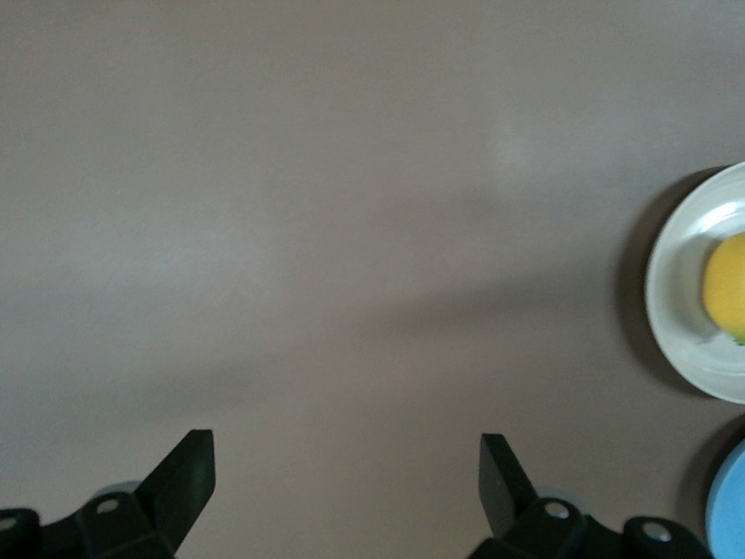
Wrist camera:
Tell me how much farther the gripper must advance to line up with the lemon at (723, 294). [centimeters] About 17.3 centimeters.
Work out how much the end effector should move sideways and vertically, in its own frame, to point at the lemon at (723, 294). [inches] Right by 10.6 inches / up by 1.6 inches.
